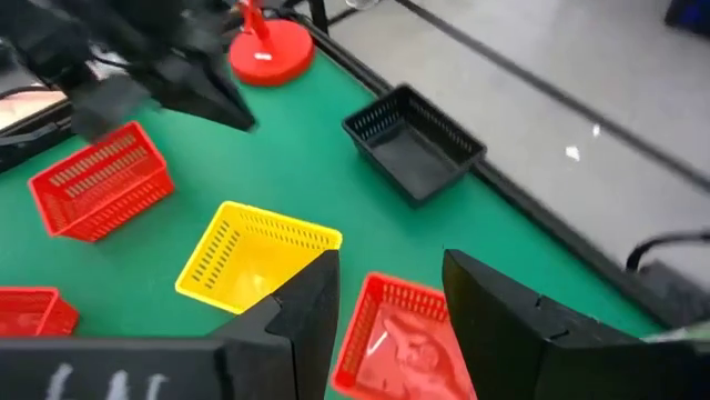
The camera depth at the surface at (531, 280) is 1.3 ft.
The camera depth at the surface at (579, 169) is 4.4 ft.
The camera depth at the surface at (452, 161) is 1.5 ft.
The camera depth at the surface at (602, 18) is 5.8 ft.
The camera depth at the surface at (574, 139) is 4.6 ft.
